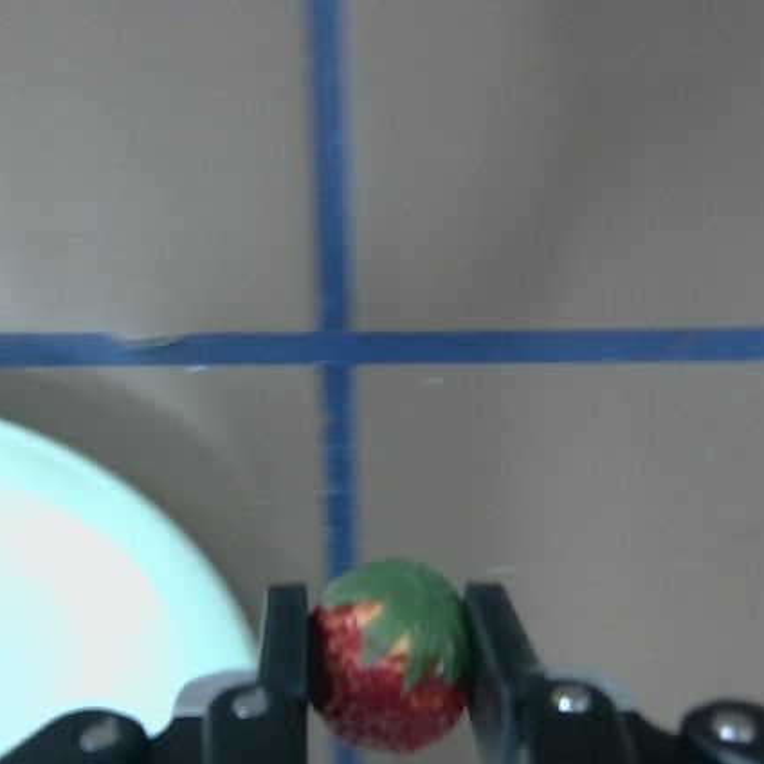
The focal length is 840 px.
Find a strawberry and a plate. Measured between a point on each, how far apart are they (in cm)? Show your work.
Strawberry: at (388, 626), depth ≈ 13.8 cm
Plate: at (8, 590), depth ≈ 26.7 cm
Difference in the image plane ≈ 11.3 cm
Depth difference = 26.7 - 13.8 = 12.9 cm
Straight-line distance = sqrt(difference in the image plane^2 + depth difference^2) = sqrt(11.3^2 + 12.9^2) = 17.1 cm
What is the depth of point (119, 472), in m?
0.260
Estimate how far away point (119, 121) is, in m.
0.225
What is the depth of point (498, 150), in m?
0.230
